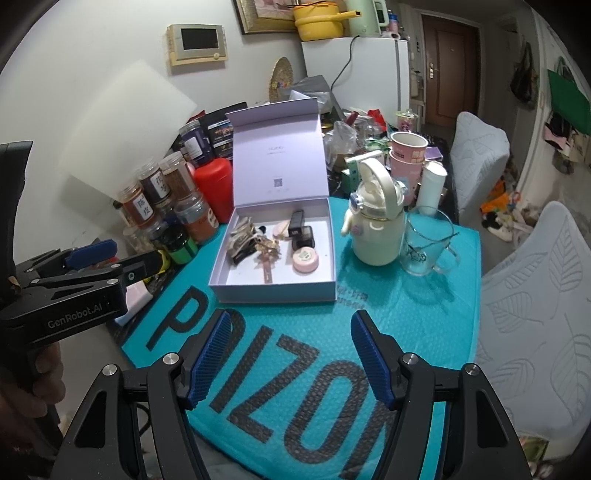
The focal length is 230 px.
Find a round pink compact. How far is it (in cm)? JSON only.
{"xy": [306, 260], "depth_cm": 42.1}
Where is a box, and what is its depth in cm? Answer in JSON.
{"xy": [280, 167], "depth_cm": 49.9}
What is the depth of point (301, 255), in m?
0.432
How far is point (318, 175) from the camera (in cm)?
48.5
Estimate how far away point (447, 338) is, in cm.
29.1
